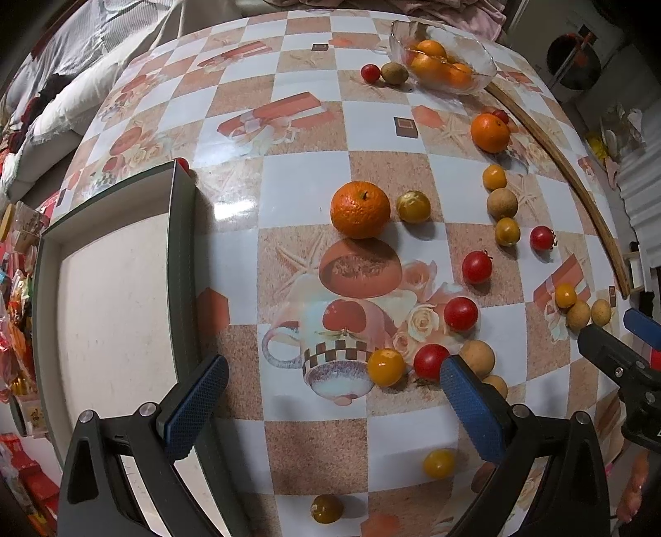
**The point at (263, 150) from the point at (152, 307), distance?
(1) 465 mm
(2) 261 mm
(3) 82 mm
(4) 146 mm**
4

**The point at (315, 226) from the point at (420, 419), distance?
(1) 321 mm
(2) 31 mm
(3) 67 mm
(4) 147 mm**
4

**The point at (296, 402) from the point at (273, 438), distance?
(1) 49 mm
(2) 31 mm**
2

